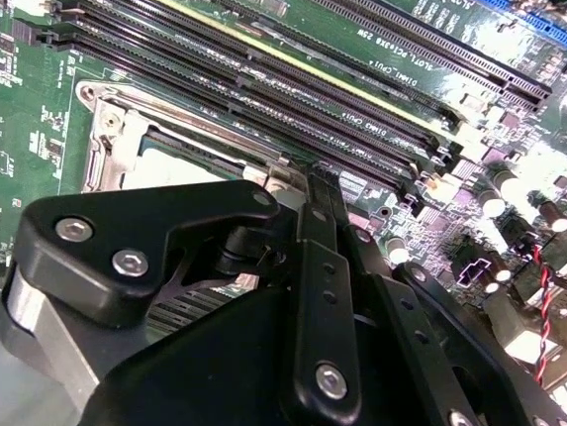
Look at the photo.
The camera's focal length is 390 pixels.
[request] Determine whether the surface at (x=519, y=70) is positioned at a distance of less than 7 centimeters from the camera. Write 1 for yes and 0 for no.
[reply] 0
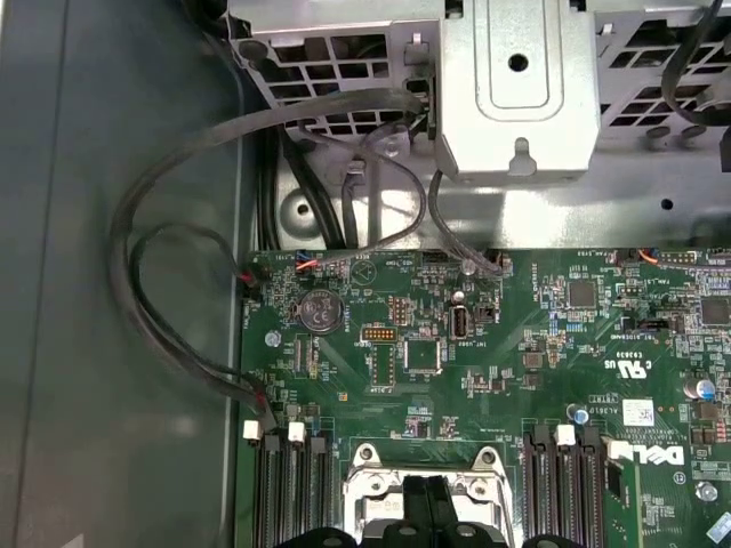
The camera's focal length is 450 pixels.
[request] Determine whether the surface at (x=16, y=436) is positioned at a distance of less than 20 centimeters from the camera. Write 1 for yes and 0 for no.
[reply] 1
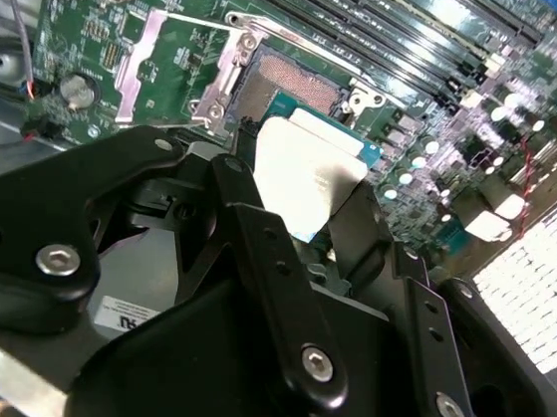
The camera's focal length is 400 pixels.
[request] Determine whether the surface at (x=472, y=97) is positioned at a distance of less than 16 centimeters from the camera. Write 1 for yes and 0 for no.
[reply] 0
